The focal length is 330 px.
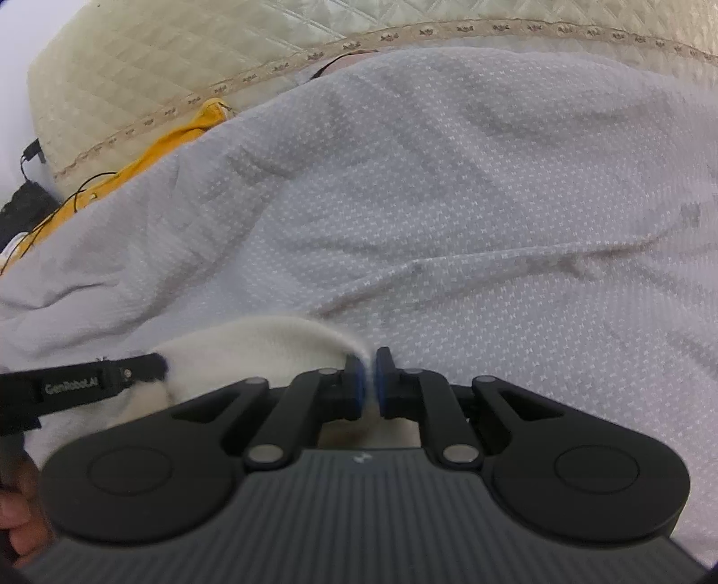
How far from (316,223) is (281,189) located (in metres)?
0.050

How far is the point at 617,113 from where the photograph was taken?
0.666ft

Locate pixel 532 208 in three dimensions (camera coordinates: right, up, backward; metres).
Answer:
(0.119, 0.050, -0.213)

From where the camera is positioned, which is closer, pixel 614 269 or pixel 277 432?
pixel 277 432

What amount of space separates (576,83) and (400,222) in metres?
0.205

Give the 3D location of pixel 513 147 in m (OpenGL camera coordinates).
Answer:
(0.113, 0.101, -0.223)

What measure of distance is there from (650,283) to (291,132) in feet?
0.975

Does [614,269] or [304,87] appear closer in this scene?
[614,269]

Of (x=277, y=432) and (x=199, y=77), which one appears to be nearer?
(x=277, y=432)

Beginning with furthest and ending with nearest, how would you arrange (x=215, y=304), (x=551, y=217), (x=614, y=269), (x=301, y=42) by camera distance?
(x=301, y=42)
(x=215, y=304)
(x=551, y=217)
(x=614, y=269)

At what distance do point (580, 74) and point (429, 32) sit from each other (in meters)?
0.315

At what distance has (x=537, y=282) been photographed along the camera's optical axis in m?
0.190

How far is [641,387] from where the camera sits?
118mm

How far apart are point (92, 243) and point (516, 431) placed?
1.386 ft

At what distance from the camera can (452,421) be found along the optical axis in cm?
6.8

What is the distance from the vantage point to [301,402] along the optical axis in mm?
79

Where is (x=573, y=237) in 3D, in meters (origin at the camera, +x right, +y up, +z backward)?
(0.147, 0.030, -0.202)

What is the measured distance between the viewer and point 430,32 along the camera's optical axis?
1.378ft

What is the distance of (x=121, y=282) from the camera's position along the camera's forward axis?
279 mm

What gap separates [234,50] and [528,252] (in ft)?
1.830

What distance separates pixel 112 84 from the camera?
1.481ft

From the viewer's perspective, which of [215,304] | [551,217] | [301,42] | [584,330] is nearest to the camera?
[584,330]

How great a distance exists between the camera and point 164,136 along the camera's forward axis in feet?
1.521
